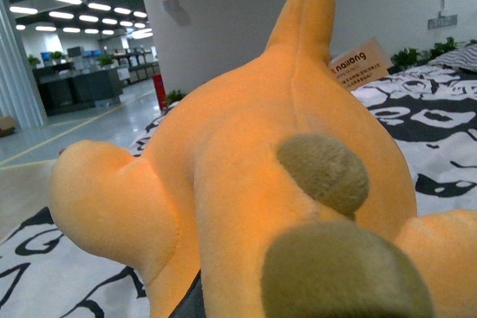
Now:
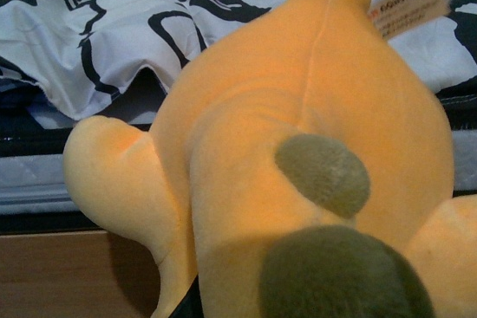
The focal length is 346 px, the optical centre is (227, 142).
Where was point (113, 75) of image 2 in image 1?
out of view
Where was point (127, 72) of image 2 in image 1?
out of view
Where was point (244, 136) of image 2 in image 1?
moved
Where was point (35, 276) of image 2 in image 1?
out of view
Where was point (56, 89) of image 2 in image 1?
out of view
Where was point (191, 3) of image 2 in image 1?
hidden
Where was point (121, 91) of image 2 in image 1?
out of view
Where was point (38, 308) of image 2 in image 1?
out of view
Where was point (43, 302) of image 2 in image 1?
out of view
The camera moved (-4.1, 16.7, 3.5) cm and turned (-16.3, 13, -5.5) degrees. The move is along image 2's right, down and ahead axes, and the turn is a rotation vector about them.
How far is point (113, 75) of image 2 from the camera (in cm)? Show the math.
Same point in image 1: out of view, so can't triangulate
Depth: about 21.0 cm
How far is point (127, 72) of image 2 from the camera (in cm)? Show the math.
Same point in image 1: out of view, so can't triangulate
Depth: about 20.9 cm
